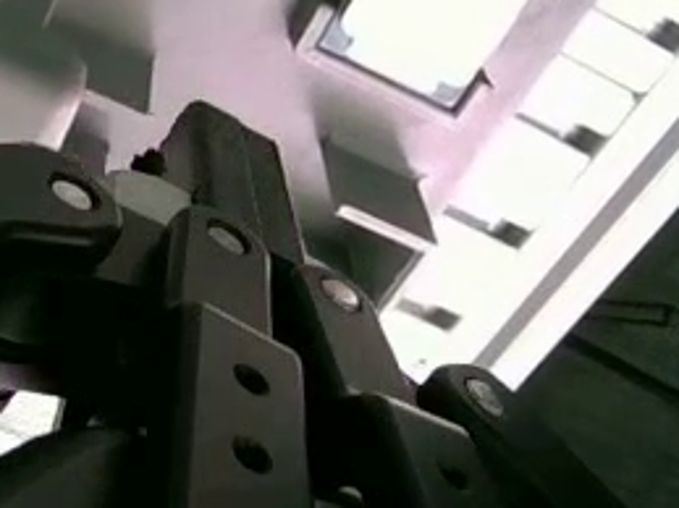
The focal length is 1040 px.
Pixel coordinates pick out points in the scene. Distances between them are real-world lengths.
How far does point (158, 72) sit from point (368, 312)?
0.649ft

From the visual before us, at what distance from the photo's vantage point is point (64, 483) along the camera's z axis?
3.19 inches

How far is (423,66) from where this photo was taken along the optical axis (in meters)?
0.30

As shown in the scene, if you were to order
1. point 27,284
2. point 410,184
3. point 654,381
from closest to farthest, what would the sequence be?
1. point 27,284
2. point 410,184
3. point 654,381

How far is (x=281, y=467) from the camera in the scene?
87 mm

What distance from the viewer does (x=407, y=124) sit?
1.089ft

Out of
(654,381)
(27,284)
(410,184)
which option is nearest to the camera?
(27,284)

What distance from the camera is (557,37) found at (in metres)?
0.32

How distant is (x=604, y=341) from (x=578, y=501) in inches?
51.23

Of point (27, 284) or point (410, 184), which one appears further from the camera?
point (410, 184)

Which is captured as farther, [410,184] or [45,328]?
[410,184]

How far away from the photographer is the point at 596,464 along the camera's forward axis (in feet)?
5.20

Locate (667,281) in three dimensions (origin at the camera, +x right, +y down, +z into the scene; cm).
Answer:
(41.0, 3.4, 142.4)

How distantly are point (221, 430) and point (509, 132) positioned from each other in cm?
26.9

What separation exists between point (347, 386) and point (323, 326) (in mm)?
12

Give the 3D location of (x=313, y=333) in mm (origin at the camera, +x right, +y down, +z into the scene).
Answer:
(-3, 9, 122)

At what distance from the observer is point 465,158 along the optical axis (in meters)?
0.34

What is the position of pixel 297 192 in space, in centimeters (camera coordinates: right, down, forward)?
(-1.4, -2.0, 34.0)

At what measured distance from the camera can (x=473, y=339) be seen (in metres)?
0.39

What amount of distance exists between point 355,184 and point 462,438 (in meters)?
0.21

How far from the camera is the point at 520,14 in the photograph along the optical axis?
1.033 feet

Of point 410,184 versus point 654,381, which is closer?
point 410,184

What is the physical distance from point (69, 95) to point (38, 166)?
0.183 feet
